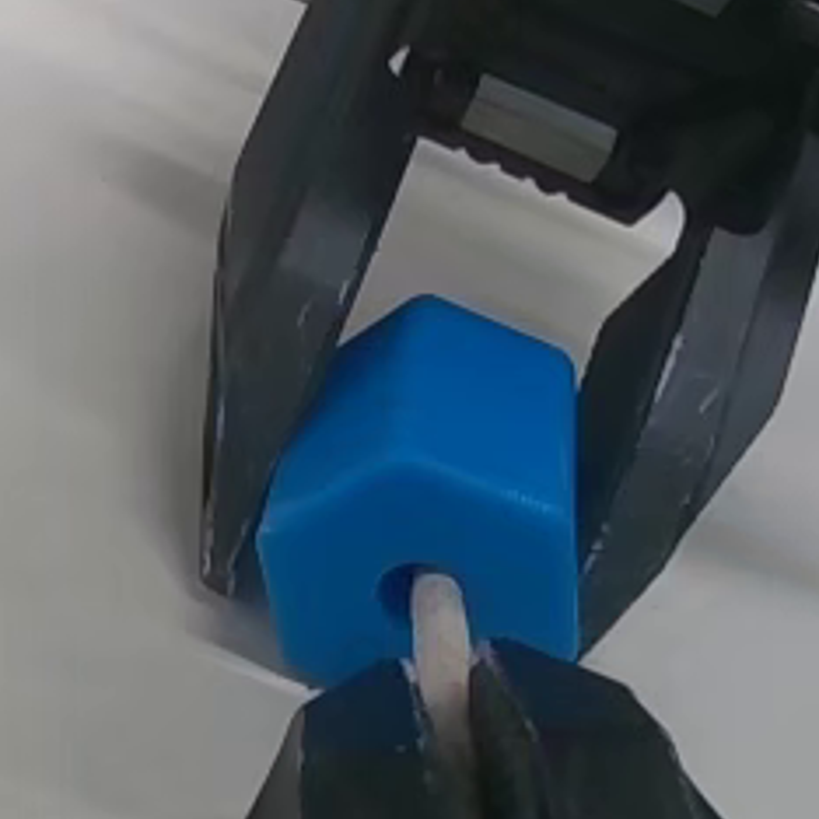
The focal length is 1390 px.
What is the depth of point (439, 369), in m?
0.13
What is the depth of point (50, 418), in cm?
15.2
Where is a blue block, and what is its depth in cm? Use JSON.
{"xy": [432, 460], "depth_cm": 12.3}
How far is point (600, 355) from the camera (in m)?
0.16
